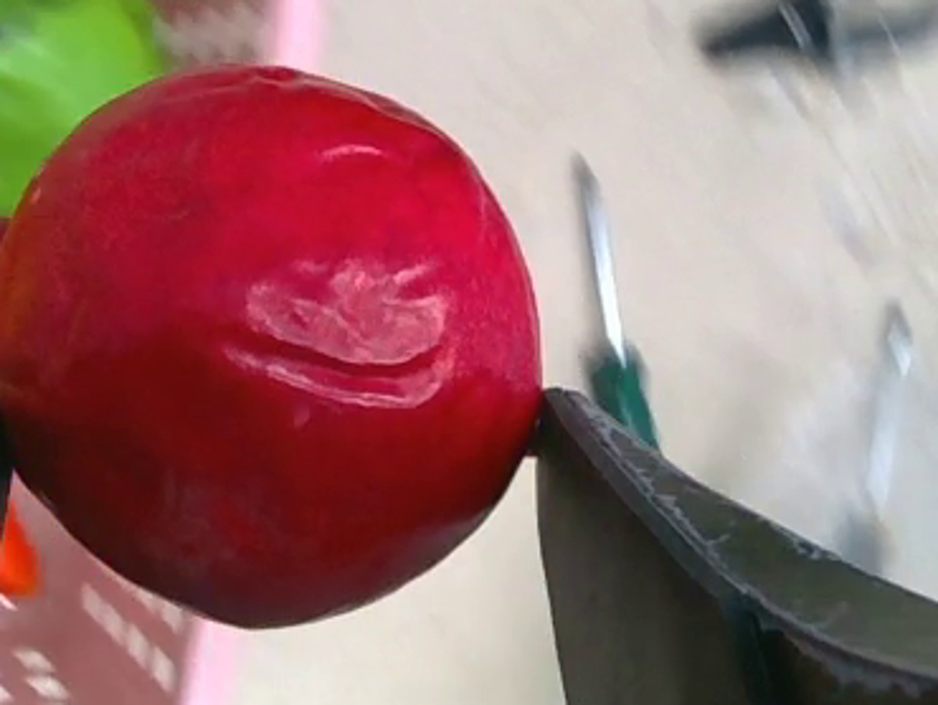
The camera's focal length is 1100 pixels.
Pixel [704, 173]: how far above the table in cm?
0.0

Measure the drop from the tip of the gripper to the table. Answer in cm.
19.1

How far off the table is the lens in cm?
32.2

